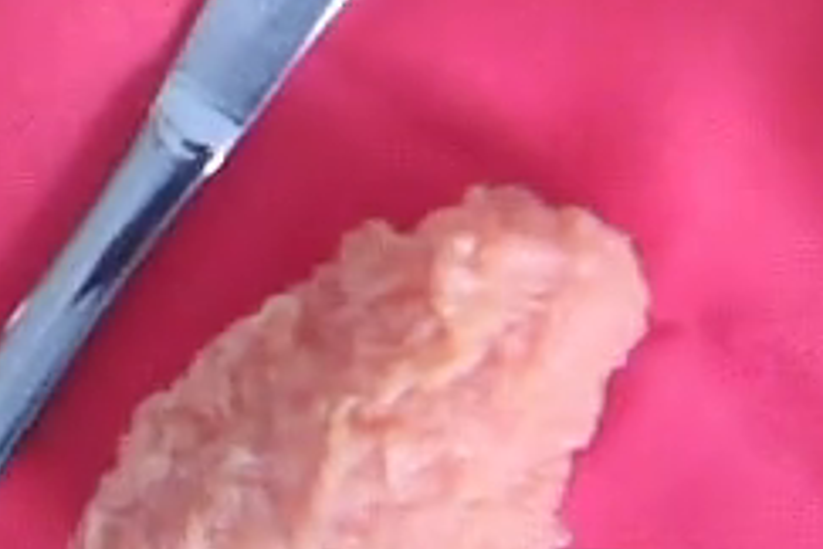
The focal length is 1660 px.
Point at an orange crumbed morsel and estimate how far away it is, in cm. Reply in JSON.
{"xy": [353, 462], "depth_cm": 17.5}
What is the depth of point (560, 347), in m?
0.177
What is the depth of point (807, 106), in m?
0.184
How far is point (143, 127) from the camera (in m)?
0.201
